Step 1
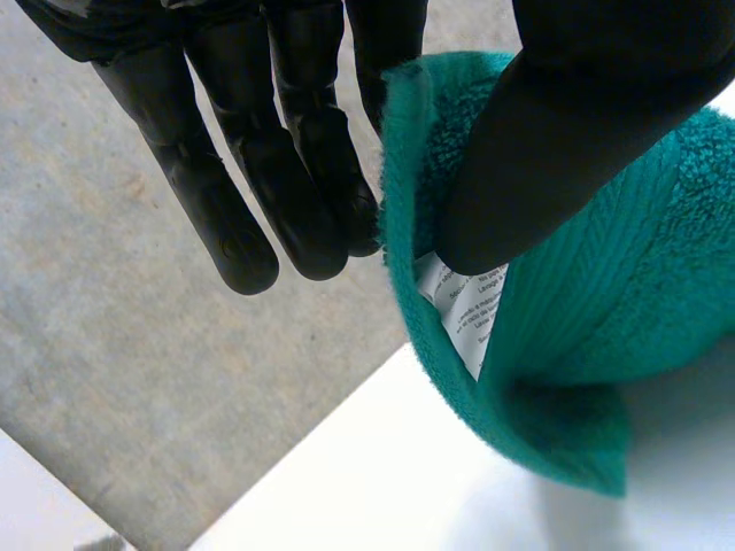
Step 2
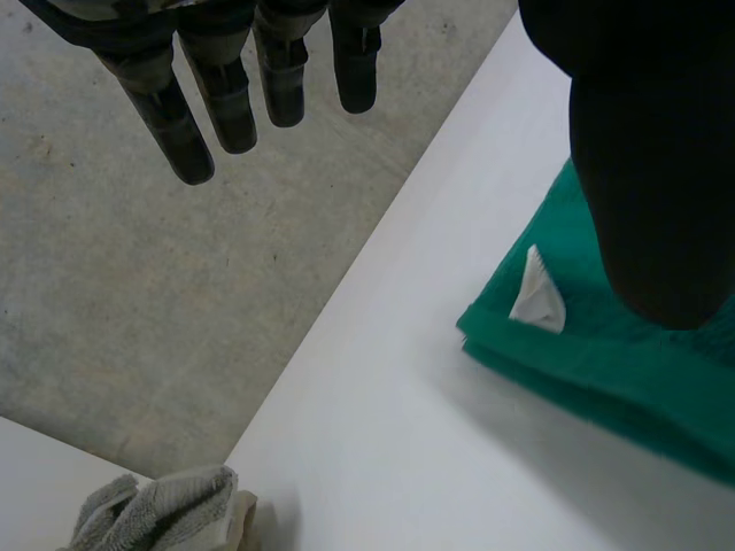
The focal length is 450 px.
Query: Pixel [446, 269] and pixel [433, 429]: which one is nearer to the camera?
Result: Pixel [433, 429]
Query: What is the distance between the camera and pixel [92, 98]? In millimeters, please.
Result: 556 millimeters
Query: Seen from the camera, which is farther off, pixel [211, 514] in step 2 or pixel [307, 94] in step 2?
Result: Pixel [307, 94] in step 2
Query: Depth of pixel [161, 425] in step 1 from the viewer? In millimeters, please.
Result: 606 millimeters
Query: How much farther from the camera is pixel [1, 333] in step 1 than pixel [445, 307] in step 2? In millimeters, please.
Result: 217 millimeters
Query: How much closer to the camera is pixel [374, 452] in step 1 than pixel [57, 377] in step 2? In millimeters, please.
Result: 135 millimeters
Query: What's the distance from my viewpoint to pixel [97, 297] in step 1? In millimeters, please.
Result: 584 millimeters
